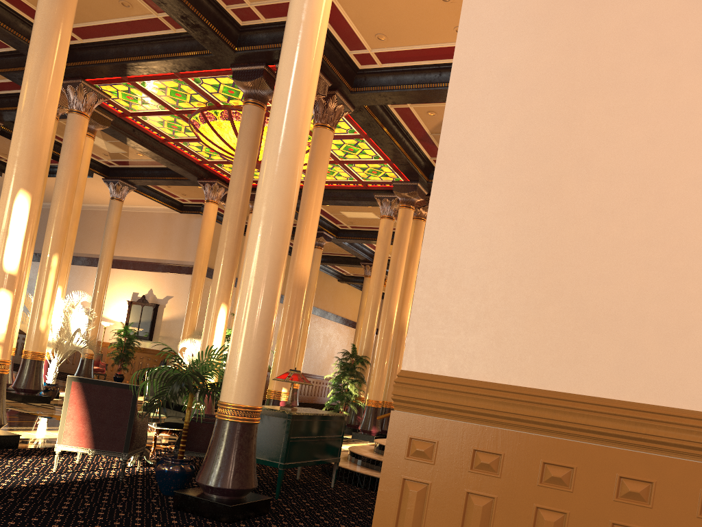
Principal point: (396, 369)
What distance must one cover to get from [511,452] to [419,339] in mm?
700

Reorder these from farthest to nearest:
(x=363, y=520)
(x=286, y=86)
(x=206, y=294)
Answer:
(x=206, y=294), (x=363, y=520), (x=286, y=86)

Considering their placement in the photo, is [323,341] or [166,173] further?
[323,341]

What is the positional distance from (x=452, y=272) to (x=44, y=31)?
19.9 ft

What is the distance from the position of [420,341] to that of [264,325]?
241cm

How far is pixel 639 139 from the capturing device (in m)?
2.61

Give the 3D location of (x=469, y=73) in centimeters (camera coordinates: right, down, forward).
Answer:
(33, -146, 294)

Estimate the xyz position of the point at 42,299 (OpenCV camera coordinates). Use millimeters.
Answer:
(-6462, -1274, 10816)

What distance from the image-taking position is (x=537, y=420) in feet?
8.66

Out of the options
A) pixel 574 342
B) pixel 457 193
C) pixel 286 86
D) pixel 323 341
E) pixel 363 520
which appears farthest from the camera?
pixel 323 341

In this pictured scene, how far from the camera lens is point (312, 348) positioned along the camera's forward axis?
27217 mm

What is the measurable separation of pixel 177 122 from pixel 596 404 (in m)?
12.9

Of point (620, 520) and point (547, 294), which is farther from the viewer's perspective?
point (547, 294)

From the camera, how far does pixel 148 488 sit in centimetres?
547

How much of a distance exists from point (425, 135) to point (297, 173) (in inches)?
288

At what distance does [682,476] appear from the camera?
7.93 ft

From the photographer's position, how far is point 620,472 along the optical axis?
250cm

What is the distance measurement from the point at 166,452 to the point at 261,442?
2.31 meters

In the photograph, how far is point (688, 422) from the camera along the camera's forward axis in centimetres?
242

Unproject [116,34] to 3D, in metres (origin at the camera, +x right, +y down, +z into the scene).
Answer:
(-4.63, -5.41, 9.63)

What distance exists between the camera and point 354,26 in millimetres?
8410

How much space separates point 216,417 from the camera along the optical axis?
4954mm

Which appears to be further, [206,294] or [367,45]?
[206,294]
